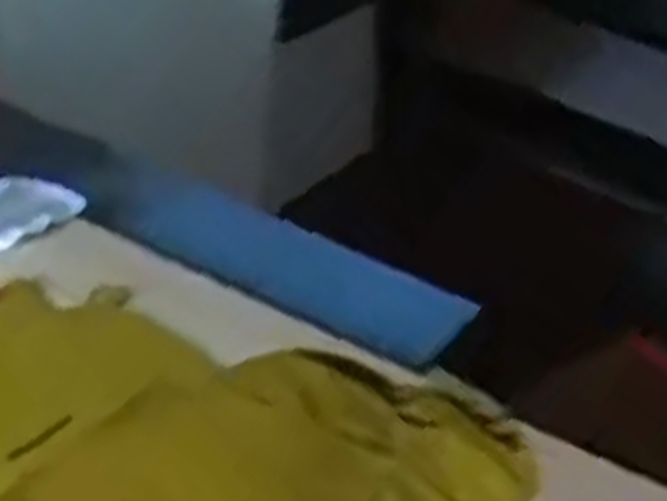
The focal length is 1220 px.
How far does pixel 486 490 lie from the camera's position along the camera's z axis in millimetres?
523

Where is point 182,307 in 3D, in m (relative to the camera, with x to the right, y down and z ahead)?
(-0.075, 0.028, 0.601)

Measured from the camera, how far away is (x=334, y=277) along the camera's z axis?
0.741 metres

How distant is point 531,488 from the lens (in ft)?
1.728

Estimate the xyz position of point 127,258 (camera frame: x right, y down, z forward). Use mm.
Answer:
(-107, 4, 628)

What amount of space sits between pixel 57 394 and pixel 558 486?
8.81 inches

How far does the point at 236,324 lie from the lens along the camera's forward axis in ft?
1.925

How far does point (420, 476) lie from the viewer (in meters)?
0.514

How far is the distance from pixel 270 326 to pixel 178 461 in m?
0.100

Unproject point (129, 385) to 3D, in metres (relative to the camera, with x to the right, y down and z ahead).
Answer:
(-0.093, 0.061, 0.545)

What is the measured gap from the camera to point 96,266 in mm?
613

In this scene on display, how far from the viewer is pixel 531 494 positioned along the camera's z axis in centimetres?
52.5

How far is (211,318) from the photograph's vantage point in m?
0.592

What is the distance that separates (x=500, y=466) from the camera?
0.530 metres
